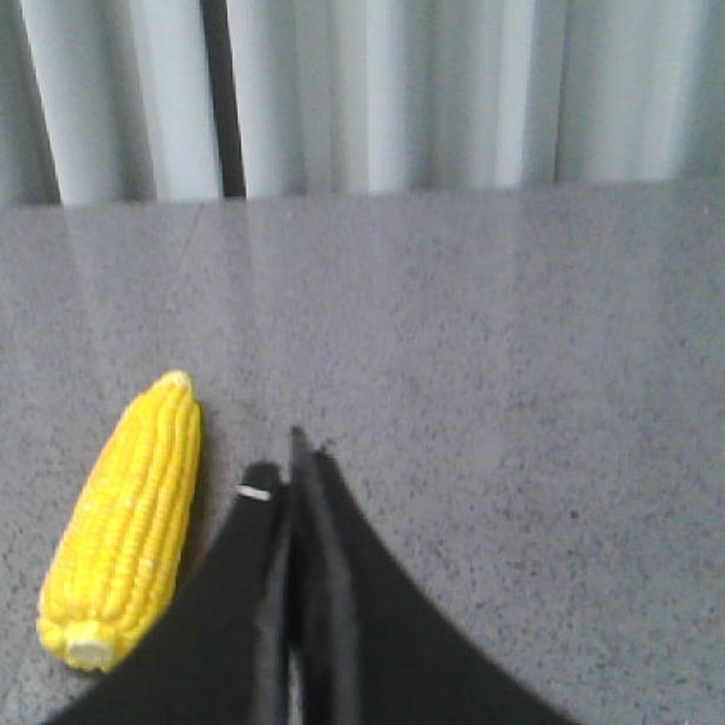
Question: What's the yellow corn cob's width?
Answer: around 49 millimeters

